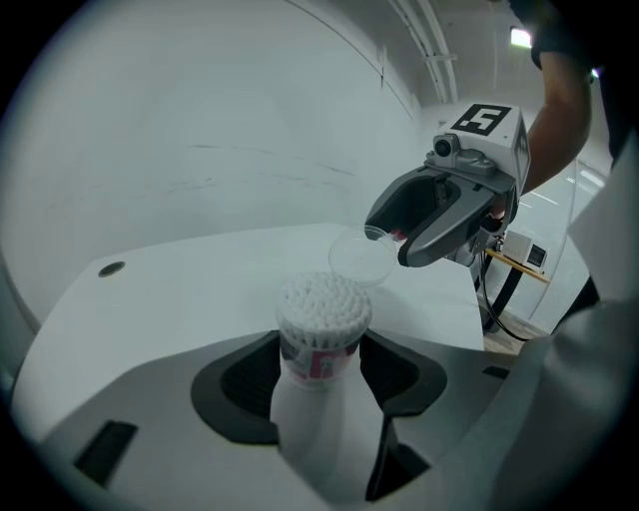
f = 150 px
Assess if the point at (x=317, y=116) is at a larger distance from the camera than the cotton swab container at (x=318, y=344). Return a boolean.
True
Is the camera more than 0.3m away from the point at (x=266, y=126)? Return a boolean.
True
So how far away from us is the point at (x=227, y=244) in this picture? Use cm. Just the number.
35.5
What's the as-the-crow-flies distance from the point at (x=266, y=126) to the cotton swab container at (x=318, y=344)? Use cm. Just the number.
80.7
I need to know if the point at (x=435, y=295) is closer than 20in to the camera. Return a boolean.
True
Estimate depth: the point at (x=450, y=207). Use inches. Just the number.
3.5
